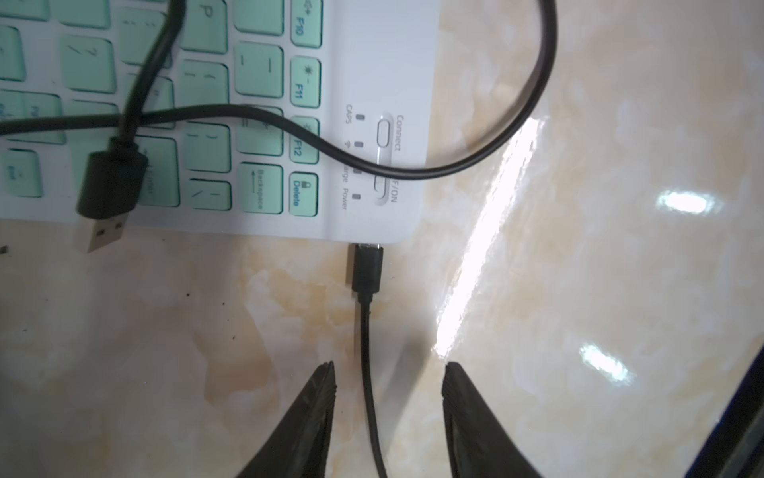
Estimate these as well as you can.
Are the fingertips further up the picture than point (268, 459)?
yes

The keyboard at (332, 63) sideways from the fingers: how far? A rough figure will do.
left by 17 mm

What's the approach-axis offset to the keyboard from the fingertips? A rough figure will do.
38 mm

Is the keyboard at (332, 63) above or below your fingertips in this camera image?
above

